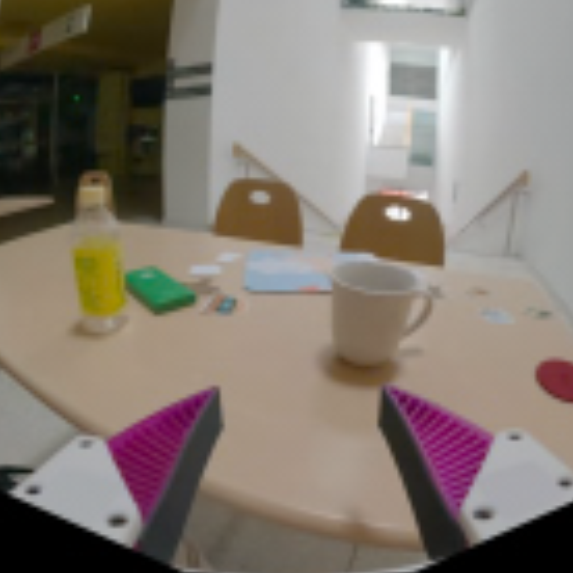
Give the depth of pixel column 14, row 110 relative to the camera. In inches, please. 235.1 inches
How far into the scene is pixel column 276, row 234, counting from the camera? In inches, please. 52.4 inches
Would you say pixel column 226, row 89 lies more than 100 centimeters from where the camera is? Yes
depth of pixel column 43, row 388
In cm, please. 28.9 centimeters
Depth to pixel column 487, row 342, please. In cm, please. 42.1 centimeters
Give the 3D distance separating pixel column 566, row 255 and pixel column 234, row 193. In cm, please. 255.2 centimeters
